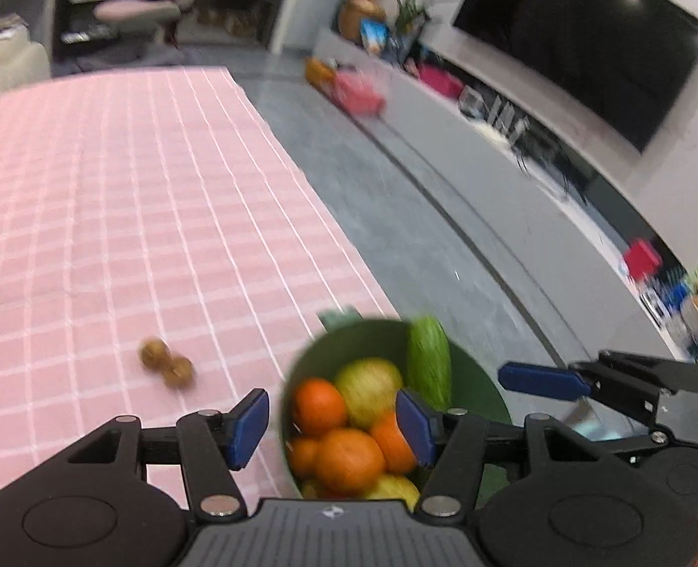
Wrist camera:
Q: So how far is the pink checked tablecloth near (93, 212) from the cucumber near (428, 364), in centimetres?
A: My estimate is 42 cm.
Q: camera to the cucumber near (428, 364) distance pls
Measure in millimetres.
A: 284 mm, roughly.
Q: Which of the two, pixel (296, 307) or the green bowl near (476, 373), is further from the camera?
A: Pixel (296, 307) is further away.
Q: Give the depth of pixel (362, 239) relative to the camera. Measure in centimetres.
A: Looks like 120 cm.
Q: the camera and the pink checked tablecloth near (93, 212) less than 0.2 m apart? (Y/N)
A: N
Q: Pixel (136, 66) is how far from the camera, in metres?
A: Roughly 1.60 m.
